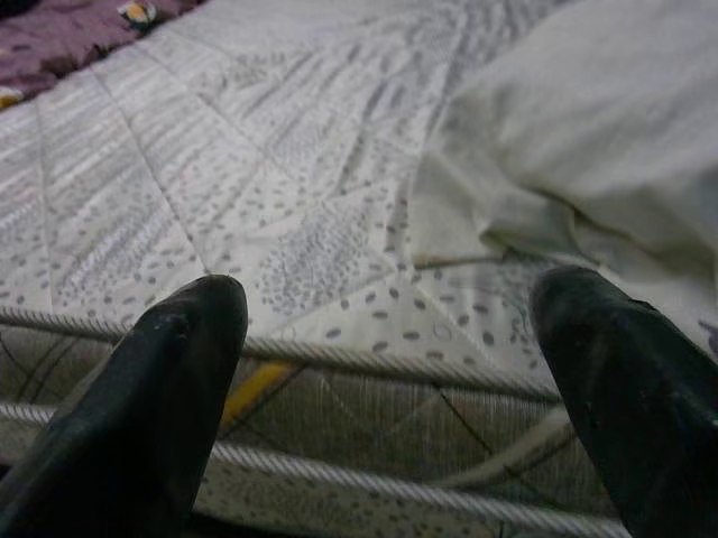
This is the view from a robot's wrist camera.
### Say which is more distant from the camera: pixel (490, 27) or pixel (664, 168).
1) pixel (490, 27) 2) pixel (664, 168)
1) pixel (490, 27)

### From pixel (686, 167), how far is pixel (267, 485)?
1) 134 mm 2) 61 mm 3) 638 mm 4) 292 mm
4) 292 mm

### How far is pixel (371, 311) from where the picture was taken?
1) 122 mm 2) 545 mm 3) 258 mm
3) 258 mm

### Does the gap between the lens and pixel (652, 335) exceed 31 mm?
1) No 2) Yes
2) Yes

### Is pixel (267, 485) nearer than 670 mm to the camera or not?
1) No 2) Yes
2) Yes

### Which is nearer in depth, pixel (686, 167) or pixel (44, 402)?
1) pixel (686, 167) 2) pixel (44, 402)
1) pixel (686, 167)

### Taking depth into account, what's the distance between pixel (664, 168) and pixel (652, 335)?
1) 103 mm 2) 275 mm 3) 63 mm 4) 168 mm
4) 168 mm

### Work out how far pixel (490, 27) is from pixel (371, 311).
1) 289 mm 2) 2362 mm 3) 582 mm 4) 1173 mm
3) 582 mm

